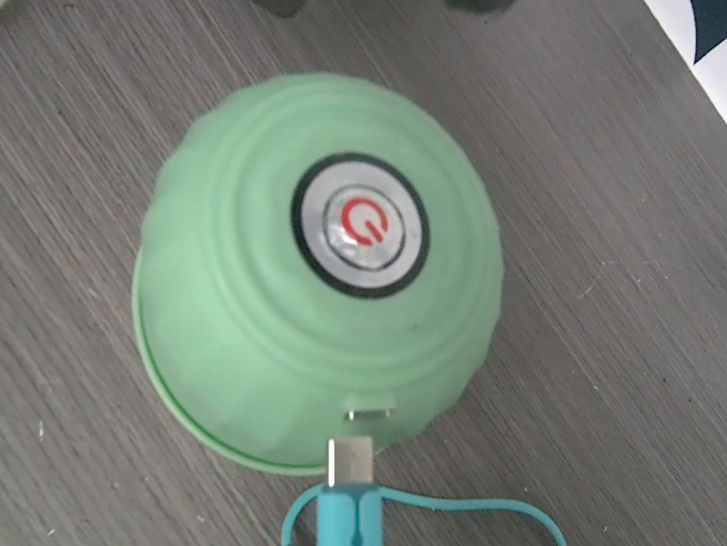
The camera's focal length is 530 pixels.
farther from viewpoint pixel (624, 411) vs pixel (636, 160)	Pixel (636, 160).
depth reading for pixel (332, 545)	78 mm.
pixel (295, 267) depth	100 mm.
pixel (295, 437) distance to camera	98 mm.
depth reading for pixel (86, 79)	215 mm.
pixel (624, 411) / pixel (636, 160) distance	142 mm.
